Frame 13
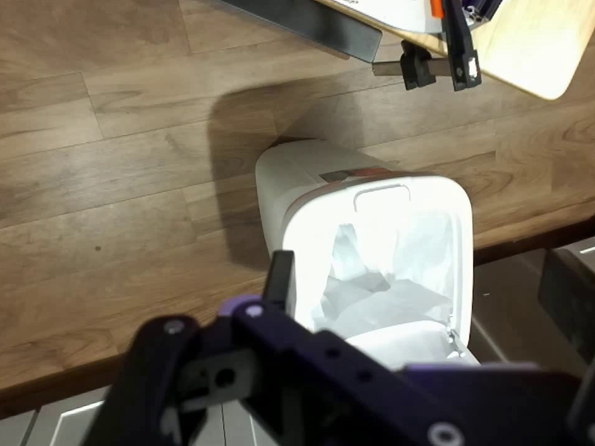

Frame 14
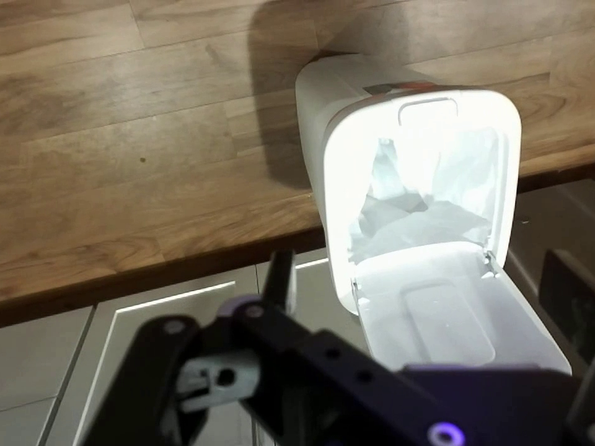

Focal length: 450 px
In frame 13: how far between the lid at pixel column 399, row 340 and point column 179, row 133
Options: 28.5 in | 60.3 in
28.5 in
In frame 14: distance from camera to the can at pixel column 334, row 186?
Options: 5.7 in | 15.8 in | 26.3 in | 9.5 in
26.3 in
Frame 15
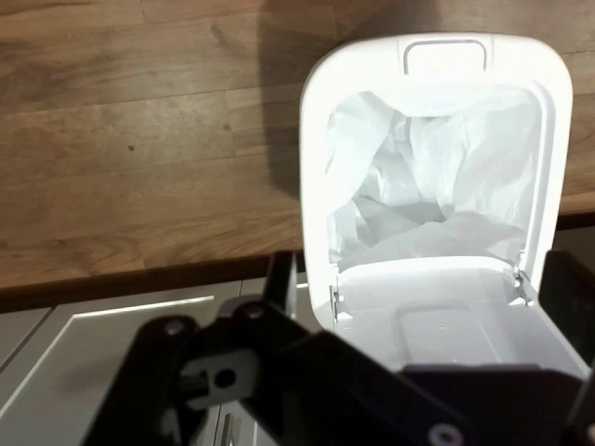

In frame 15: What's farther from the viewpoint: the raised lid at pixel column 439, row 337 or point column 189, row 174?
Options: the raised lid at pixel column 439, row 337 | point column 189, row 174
point column 189, row 174
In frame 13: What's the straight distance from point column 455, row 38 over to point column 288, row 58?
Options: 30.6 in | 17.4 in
30.6 in
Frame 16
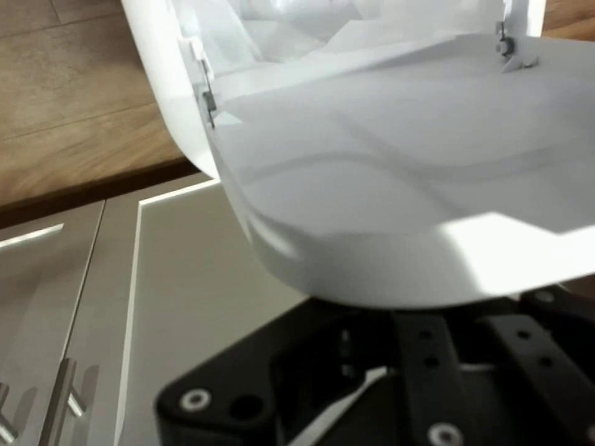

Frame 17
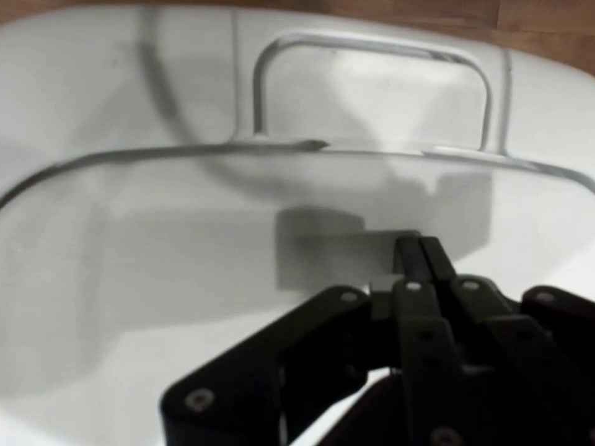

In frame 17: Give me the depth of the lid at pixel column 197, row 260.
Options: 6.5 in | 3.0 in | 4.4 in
6.5 in
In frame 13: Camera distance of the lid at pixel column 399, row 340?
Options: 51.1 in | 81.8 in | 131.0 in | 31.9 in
31.9 in
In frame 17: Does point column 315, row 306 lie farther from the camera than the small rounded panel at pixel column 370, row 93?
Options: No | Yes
No
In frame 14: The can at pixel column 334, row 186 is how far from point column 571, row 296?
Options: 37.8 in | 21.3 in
21.3 in
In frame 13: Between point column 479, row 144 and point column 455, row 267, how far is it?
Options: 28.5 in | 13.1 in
28.5 in
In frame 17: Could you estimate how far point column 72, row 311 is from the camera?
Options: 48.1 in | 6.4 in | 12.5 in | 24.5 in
6.4 in
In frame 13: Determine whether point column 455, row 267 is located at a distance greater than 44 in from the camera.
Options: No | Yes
No
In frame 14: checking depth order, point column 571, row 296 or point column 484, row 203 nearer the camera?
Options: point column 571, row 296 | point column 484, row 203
point column 571, row 296
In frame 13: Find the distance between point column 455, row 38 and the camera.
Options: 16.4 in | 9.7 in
16.4 in
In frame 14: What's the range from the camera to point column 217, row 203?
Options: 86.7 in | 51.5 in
51.5 in
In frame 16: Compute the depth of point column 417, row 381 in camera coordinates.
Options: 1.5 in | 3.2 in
3.2 in
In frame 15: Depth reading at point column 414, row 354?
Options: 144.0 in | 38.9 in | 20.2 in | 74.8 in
20.2 in
